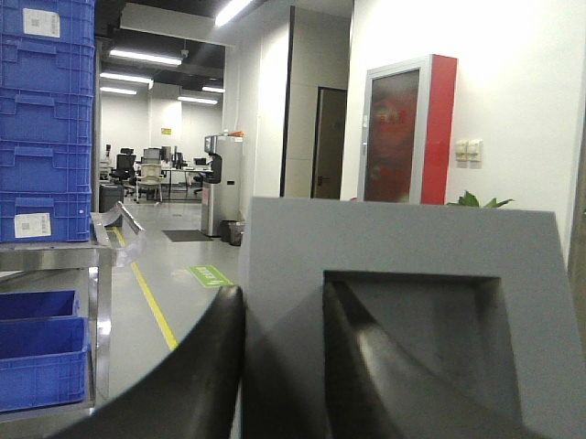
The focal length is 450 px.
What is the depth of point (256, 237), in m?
0.118
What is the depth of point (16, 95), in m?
1.316
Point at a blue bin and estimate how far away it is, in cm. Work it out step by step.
Pixel: (33, 166)
Edges: (44, 191), (45, 143)
Apparent span = √((45 − 44)² + (191 − 143)²) = 48 px
Real span ≈ 14.3 cm
Depth = focal length × real span ÷ apparent span = 450 × 14.3 ÷ 48 = 134.1 cm
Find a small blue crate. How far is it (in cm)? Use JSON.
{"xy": [33, 379], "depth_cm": 128.6}
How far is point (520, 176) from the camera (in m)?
2.361
